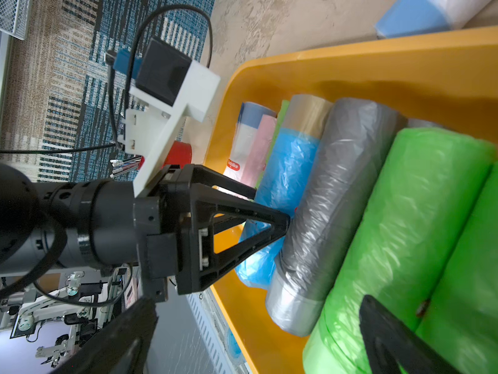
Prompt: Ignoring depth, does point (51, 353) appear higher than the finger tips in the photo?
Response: no

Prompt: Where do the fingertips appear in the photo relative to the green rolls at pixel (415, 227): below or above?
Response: below

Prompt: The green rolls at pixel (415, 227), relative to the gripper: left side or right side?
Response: right

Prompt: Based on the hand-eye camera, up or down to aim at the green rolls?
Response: up

